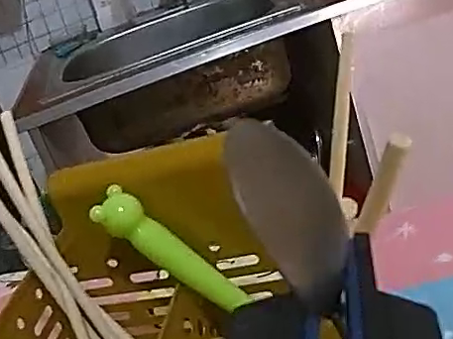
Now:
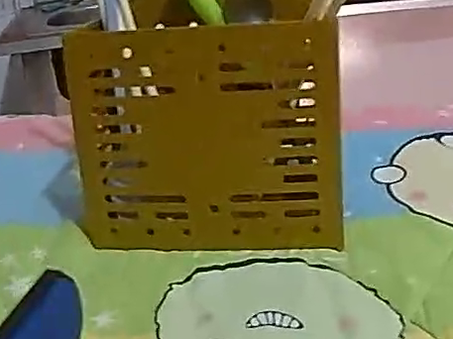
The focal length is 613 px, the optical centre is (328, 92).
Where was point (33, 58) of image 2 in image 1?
[52, 128]
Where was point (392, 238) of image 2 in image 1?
out of view
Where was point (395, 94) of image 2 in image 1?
out of view
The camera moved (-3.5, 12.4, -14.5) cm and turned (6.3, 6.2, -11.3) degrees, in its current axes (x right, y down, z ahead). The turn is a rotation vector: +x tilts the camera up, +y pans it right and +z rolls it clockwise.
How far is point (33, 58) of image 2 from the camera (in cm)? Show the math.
Match in image 1: (52, 128)
Lens distortion: too large to triangulate
Estimated depth ≈ 119.1 cm
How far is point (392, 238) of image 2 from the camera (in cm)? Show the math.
Match in image 1: out of view, so can't triangulate
Estimated depth ≈ 34.4 cm
